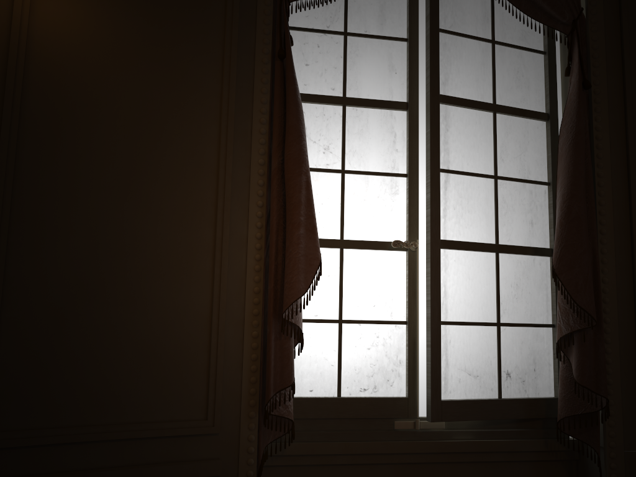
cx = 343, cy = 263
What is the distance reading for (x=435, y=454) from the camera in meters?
2.22

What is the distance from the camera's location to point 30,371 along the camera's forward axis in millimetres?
1612

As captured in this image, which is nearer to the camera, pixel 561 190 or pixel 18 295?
pixel 18 295

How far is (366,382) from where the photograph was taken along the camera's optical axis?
7.33ft

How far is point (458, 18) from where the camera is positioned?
2.41 metres

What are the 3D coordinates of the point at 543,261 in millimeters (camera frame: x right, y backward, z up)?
(875, -2407, 12)

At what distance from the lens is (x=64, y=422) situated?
1645 millimetres

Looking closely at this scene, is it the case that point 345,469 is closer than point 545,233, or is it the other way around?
point 345,469

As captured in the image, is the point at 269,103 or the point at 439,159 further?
the point at 439,159

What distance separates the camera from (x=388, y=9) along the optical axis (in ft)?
8.06

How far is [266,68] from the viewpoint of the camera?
2041mm

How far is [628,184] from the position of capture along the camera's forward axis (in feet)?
7.23

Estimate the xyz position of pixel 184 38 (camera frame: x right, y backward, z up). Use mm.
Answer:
(-562, -1943, 796)

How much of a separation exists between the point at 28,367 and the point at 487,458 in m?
1.71

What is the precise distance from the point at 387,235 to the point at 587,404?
1018mm

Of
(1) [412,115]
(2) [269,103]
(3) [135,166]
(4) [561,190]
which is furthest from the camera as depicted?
(1) [412,115]

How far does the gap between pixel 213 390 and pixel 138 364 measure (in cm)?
26

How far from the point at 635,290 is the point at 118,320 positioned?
1.89 m

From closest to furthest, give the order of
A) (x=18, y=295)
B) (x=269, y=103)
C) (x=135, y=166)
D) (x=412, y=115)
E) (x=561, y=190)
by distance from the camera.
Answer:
1. (x=18, y=295)
2. (x=135, y=166)
3. (x=269, y=103)
4. (x=561, y=190)
5. (x=412, y=115)

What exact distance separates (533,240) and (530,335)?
41 cm

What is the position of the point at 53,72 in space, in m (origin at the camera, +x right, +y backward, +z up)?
(-0.91, -1.72, 0.60)

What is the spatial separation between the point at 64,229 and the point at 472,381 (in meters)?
1.59

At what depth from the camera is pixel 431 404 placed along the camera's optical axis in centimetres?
213
